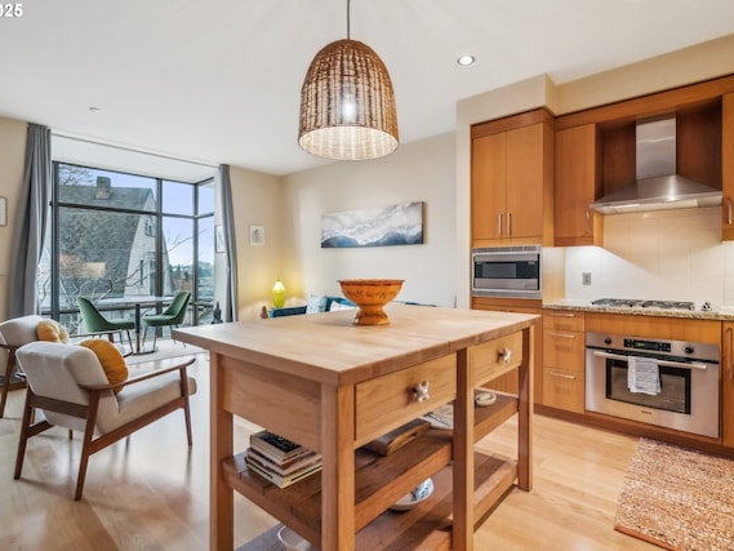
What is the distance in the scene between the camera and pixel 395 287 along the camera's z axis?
1.58m

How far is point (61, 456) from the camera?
2.46 meters

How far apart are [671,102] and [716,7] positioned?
604 mm

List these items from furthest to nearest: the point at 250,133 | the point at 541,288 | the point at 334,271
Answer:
the point at 334,271 > the point at 250,133 > the point at 541,288

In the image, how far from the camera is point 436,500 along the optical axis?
5.19 ft

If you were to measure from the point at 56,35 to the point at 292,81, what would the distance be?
155 cm

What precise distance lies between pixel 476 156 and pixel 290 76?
5.60 ft

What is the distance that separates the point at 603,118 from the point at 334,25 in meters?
2.14

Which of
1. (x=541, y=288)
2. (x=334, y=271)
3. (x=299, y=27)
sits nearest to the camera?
(x=299, y=27)

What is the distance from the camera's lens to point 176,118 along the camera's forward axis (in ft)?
12.9

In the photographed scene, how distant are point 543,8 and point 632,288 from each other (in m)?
2.21

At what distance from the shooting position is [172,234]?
6.50m

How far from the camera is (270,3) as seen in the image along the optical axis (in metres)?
2.22

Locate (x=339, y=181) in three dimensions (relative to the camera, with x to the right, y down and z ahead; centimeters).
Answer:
(-38, -135, 546)

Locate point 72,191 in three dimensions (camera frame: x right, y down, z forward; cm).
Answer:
(-414, -118, 548)

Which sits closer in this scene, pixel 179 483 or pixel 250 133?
pixel 179 483

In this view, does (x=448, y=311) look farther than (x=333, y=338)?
Yes

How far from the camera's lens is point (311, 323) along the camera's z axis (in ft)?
5.51

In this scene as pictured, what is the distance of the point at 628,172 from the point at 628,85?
0.67m

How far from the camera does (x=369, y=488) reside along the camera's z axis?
1197mm

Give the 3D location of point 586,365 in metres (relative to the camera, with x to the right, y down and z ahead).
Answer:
(1.64, 0.68, 2.80)

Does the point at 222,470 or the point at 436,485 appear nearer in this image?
the point at 222,470
